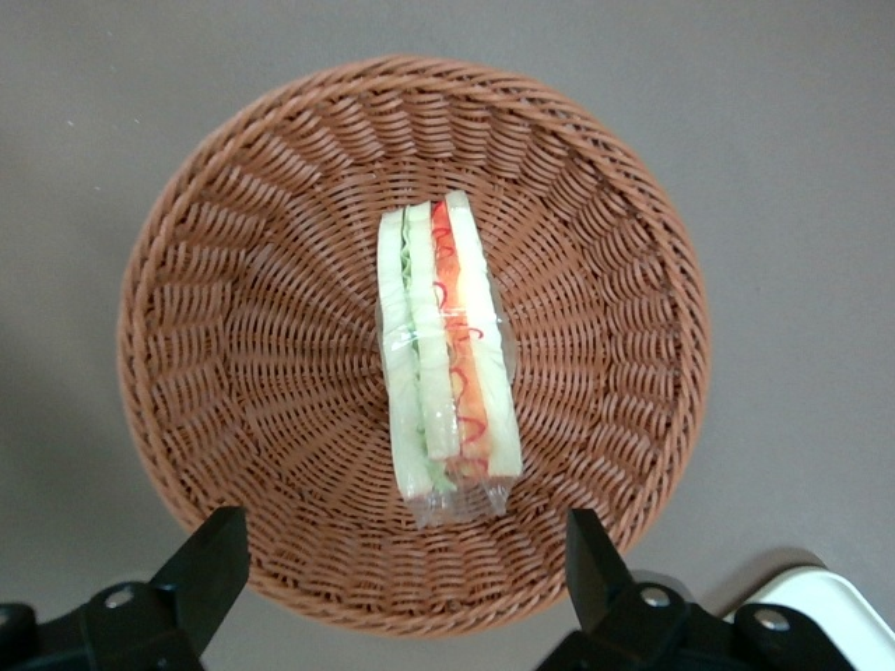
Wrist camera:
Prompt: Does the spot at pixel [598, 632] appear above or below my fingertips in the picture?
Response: below

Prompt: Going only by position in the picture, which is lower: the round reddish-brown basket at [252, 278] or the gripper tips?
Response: the gripper tips

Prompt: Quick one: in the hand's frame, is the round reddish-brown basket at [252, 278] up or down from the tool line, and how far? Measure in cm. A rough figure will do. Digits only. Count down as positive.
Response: -6

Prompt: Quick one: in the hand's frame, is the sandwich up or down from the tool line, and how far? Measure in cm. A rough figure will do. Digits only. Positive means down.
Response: -4

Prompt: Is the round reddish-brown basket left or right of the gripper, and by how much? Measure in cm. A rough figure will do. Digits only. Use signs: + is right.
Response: -10

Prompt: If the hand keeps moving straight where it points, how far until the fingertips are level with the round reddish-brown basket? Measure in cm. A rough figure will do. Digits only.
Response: 15

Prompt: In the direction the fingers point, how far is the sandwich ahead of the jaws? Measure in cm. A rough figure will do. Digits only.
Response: 6

